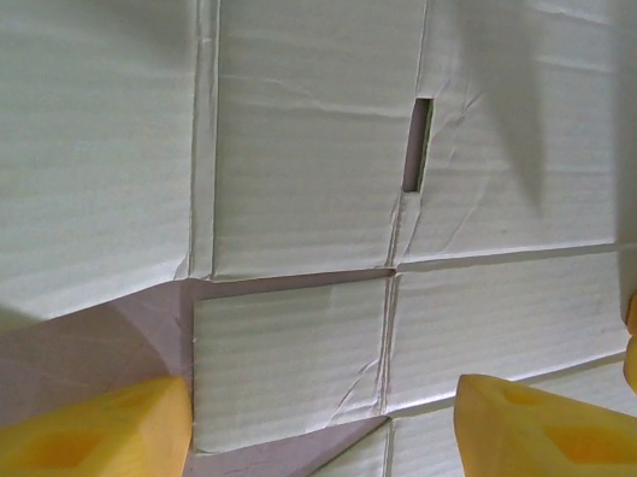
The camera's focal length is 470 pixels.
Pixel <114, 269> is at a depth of 0.082 meters.
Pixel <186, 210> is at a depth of 0.085 meters.
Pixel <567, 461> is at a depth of 0.061 meters.
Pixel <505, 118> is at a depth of 0.111 meters.
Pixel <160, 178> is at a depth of 0.081 meters.
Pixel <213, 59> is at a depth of 0.080 meters.
